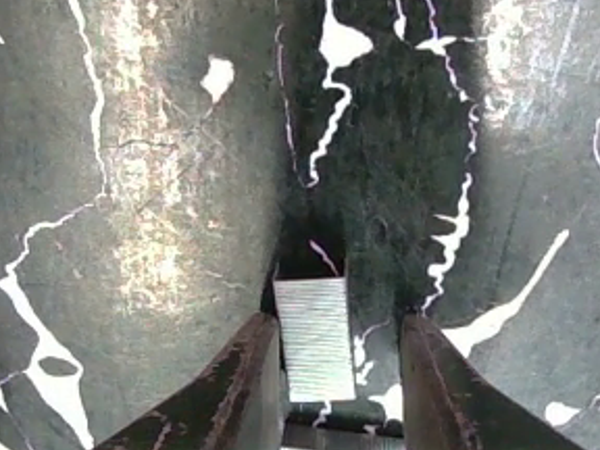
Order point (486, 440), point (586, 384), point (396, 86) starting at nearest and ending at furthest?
point (486, 440), point (396, 86), point (586, 384)

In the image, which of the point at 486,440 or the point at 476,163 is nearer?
the point at 486,440

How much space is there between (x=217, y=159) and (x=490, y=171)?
0.152 feet

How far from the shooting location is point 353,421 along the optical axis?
16.0cm

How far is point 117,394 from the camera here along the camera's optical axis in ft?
0.529

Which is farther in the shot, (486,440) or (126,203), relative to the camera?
(126,203)

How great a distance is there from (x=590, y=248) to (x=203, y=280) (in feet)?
0.228

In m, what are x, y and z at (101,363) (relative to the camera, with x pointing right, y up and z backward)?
(-0.038, -0.027, -0.159)

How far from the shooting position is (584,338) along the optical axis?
149 mm

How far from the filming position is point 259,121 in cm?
13.7

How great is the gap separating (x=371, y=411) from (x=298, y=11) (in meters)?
0.077

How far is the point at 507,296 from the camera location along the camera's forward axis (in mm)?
146

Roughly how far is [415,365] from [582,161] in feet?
0.154

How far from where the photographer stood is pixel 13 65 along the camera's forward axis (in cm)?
13.6

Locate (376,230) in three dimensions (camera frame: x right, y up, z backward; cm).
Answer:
(1.3, -0.1, -14.3)

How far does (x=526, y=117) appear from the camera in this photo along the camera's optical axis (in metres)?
0.133

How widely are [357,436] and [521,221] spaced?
55 millimetres

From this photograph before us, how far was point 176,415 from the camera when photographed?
0.098 meters

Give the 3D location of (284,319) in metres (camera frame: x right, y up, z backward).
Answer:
(-0.003, -0.017, -0.148)

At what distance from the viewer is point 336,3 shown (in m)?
0.128

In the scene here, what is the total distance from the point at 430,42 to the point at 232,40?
3.2 cm

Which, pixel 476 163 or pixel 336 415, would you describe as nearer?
pixel 476 163

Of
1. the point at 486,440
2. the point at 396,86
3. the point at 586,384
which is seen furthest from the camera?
the point at 586,384
